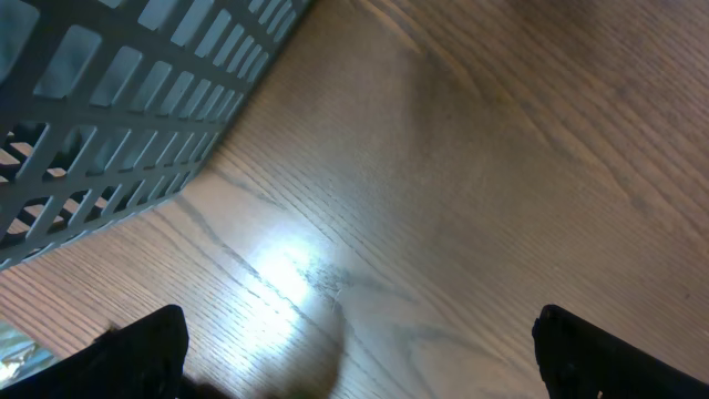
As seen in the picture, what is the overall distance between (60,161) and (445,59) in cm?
27.8

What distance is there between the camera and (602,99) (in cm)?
30.5

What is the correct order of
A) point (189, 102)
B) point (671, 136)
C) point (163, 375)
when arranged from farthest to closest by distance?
point (671, 136) → point (189, 102) → point (163, 375)

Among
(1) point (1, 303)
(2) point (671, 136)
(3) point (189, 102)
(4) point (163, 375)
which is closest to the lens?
(4) point (163, 375)

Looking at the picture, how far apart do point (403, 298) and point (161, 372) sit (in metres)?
0.270

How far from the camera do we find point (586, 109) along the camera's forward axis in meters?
0.306

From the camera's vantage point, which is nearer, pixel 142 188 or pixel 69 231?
pixel 69 231

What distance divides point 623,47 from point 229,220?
1.230 ft

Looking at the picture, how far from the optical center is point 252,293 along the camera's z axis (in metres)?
0.343

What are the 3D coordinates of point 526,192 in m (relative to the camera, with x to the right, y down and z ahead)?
(0.150, -0.007, 0.317)

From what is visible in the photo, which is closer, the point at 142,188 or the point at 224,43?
the point at 224,43

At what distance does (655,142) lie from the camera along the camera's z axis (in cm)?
30.5

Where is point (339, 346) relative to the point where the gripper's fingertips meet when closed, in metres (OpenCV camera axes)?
(-0.016, 0.106, 0.248)

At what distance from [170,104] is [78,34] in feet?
0.248

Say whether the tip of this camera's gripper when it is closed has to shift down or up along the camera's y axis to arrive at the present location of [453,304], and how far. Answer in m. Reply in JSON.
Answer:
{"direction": "down", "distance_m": 0.063}

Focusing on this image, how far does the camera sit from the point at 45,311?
359 millimetres

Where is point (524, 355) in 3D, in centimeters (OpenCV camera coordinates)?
(15.6, 14.5, 33.2)

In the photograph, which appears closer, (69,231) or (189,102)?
(69,231)

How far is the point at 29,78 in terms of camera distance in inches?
4.16

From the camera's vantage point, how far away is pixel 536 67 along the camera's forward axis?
0.305 meters

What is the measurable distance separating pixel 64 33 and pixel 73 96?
0.027 m

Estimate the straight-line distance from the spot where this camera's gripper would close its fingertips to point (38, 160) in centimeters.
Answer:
12.9

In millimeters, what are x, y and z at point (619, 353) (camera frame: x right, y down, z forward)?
(49, 29, 67)

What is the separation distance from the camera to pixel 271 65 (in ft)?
1.046

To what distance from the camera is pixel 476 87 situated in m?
0.310

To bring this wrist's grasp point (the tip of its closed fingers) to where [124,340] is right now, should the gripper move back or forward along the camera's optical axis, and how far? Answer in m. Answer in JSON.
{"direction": "back", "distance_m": 0.023}

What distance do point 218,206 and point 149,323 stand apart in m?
0.269
